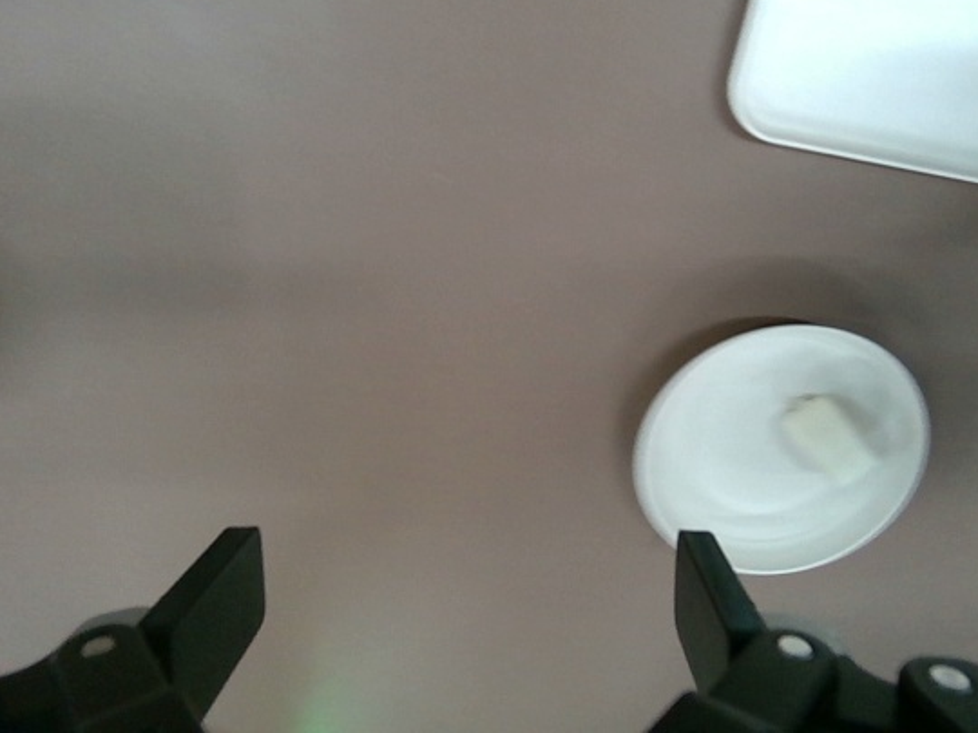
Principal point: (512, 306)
1. where's the bun relative to the fingertips? xyz in meters, axes x forward, y left, z up
(0.336, -0.238, -0.026)
